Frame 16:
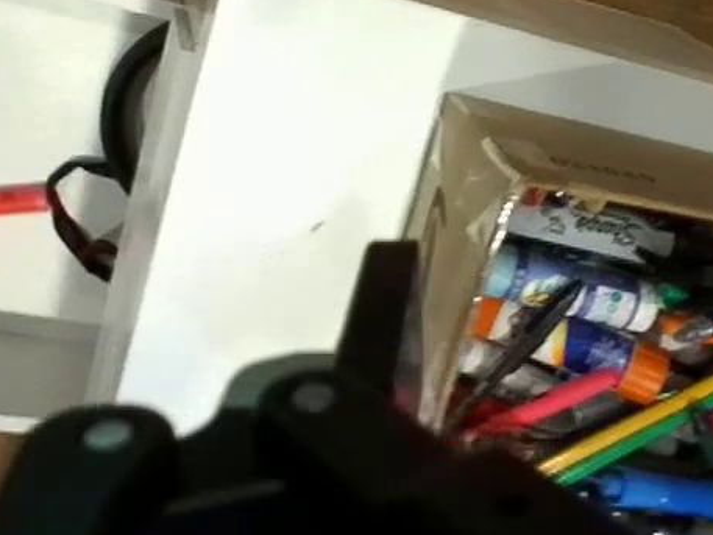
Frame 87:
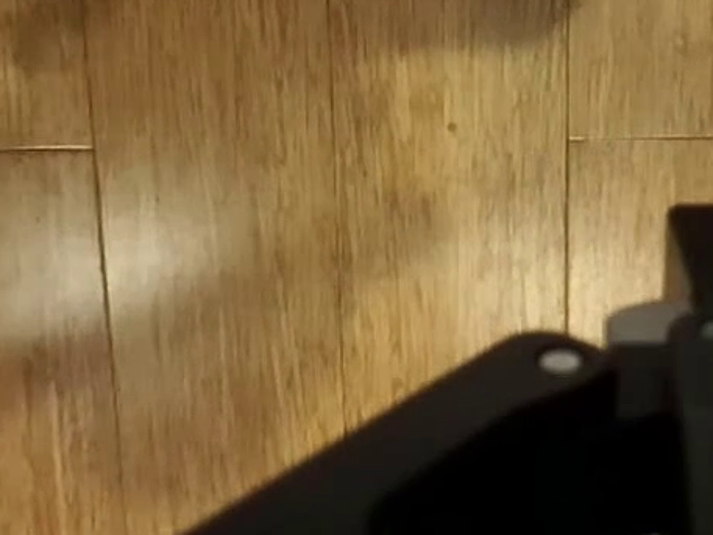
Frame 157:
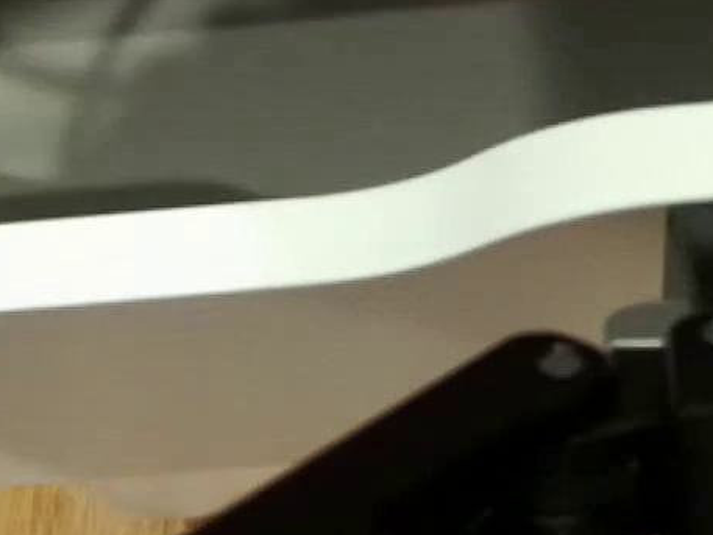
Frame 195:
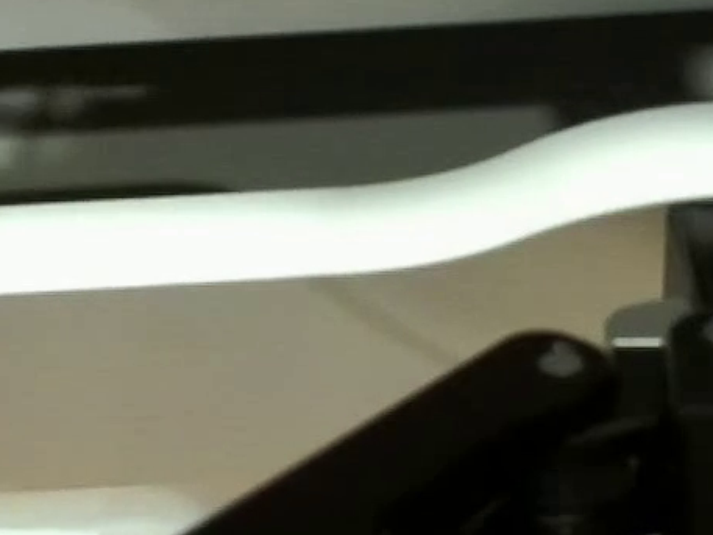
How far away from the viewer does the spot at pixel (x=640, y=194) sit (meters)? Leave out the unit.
0.161
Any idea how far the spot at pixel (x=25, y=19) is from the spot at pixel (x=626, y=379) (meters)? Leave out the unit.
0.109
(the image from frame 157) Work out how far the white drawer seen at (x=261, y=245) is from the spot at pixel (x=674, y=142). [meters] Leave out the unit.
0.065
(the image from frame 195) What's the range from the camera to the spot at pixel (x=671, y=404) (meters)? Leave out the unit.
0.109
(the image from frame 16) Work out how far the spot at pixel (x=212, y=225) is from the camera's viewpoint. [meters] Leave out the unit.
0.498
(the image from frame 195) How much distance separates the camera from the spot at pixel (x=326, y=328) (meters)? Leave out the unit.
0.193
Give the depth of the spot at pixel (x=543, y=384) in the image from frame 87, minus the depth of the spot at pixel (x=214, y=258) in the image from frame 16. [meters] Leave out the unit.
-0.390
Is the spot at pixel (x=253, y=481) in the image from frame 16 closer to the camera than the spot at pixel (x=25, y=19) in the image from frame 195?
yep
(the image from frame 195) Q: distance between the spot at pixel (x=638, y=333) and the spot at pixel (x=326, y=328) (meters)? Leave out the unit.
0.067
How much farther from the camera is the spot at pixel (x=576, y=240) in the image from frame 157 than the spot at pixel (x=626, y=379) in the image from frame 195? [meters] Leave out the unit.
0.045
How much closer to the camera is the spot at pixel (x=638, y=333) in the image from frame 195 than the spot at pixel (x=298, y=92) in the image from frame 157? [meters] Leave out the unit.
0.197
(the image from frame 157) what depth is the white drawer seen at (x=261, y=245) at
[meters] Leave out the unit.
0.181
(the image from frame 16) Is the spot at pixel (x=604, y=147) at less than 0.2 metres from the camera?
nope
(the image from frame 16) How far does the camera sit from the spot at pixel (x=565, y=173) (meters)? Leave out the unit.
0.417
